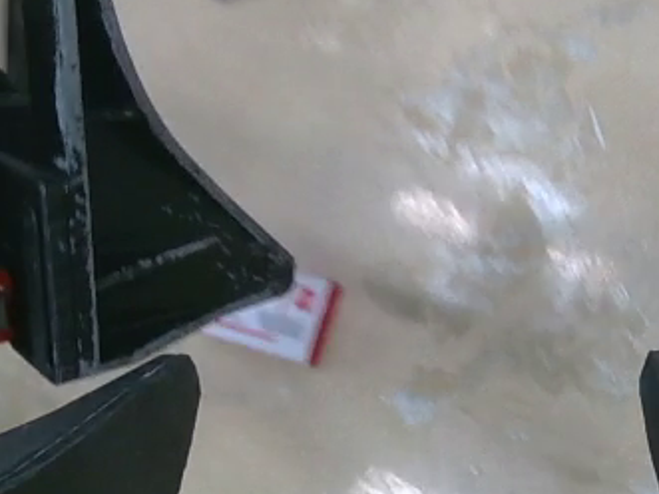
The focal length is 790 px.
How far into the scene is the surface at x=552, y=471, counting from the camera?
11.4 inches.
Need to know the nearer one: the surface at x=500, y=132 or the surface at x=0, y=198.
The surface at x=0, y=198.
Which is further into the scene, the surface at x=291, y=32 or the surface at x=572, y=82?
The surface at x=291, y=32.
Estimate the distance between the camera and the surface at x=486, y=174.
13.3 inches.
How far from the camera would you say the surface at x=156, y=253 is?
8.5 inches.
